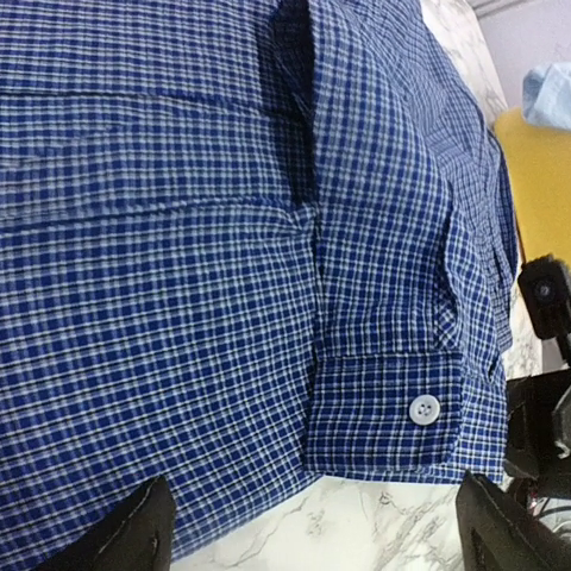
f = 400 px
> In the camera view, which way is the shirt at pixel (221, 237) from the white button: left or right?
Left.
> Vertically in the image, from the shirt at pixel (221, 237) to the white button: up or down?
Down.
